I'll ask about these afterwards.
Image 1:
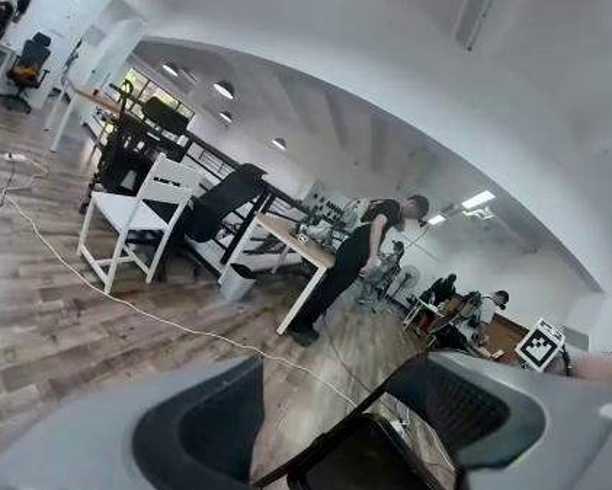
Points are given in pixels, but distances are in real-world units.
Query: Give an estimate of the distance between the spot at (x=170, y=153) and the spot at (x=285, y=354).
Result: About 1.74 meters.
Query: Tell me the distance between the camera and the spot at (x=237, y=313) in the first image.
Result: About 1.79 meters.
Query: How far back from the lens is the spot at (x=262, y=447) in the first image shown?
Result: About 0.83 meters.
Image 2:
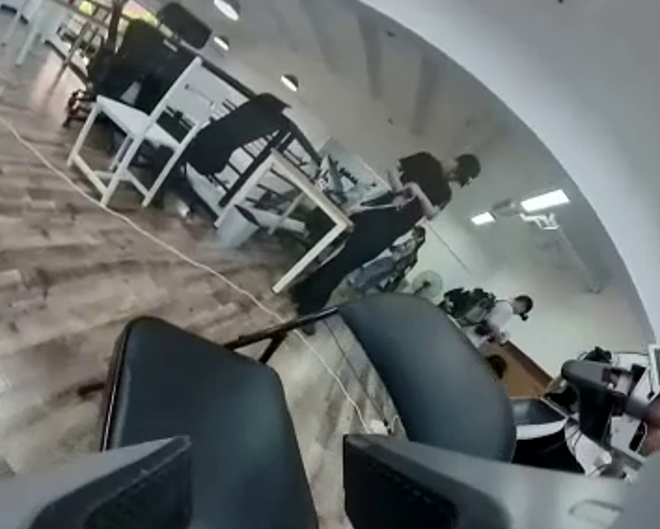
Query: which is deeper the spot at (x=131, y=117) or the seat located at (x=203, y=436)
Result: The spot at (x=131, y=117).
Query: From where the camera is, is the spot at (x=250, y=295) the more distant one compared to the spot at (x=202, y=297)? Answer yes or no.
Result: Yes.
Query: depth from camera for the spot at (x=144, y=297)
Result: About 0.98 meters.
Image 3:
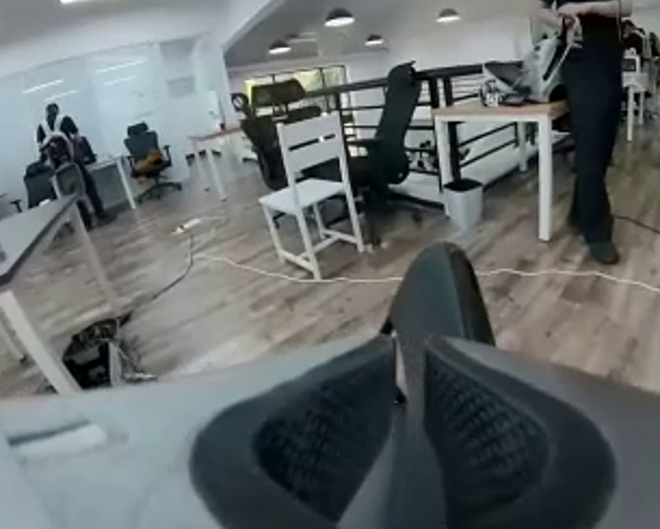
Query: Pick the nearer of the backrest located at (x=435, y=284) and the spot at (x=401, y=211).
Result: The backrest located at (x=435, y=284).
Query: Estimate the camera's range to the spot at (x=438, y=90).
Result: About 1.97 meters.
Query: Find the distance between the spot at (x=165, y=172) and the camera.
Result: About 5.19 meters.
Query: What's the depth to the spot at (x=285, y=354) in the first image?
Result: About 1.64 meters.
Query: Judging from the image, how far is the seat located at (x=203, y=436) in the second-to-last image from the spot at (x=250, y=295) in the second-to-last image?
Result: About 1.43 meters.
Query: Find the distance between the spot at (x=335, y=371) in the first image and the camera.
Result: About 1.74 meters.
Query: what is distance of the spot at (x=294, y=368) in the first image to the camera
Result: About 1.52 meters.
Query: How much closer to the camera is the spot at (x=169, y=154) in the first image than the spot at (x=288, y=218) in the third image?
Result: 1.34 meters.
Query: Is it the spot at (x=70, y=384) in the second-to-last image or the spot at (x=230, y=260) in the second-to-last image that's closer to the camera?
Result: The spot at (x=70, y=384) in the second-to-last image.
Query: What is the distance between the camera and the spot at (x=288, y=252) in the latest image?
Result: About 2.28 meters.
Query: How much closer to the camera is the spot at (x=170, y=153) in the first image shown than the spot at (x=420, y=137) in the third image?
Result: 0.92 meters.
